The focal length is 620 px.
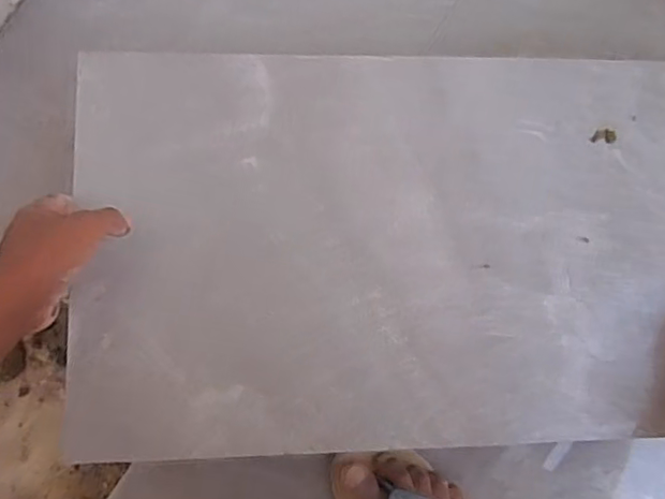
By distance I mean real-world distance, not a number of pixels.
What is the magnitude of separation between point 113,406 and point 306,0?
1.437 feet

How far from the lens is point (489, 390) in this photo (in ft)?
1.760

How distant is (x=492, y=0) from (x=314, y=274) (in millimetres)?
356

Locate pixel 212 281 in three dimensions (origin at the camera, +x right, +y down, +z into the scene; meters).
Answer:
(-0.101, 0.028, 0.550)

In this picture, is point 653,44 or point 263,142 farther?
point 653,44

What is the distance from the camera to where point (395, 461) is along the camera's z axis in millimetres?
587

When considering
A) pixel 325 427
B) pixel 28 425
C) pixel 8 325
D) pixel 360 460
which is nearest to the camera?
pixel 8 325

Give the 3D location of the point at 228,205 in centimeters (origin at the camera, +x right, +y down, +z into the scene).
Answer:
(-8.9, -3.9, 55.6)

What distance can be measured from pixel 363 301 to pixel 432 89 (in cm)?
20.4

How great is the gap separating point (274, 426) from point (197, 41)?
1.282 feet

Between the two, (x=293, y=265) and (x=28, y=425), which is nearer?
(x=293, y=265)

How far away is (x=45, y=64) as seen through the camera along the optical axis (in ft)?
2.105

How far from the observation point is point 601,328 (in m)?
0.550

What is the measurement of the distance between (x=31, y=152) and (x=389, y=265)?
0.380 m

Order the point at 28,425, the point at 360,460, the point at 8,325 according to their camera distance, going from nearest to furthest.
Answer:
the point at 8,325
the point at 360,460
the point at 28,425

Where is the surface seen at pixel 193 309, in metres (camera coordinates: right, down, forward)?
(-0.118, 0.052, 0.548)

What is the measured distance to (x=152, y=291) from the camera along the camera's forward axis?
0.549 m

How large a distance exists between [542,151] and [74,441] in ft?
1.573

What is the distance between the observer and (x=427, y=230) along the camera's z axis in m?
0.556

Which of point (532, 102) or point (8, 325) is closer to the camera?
point (8, 325)

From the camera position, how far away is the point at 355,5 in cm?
65.1

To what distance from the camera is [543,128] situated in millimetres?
568

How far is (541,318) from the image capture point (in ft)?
1.792
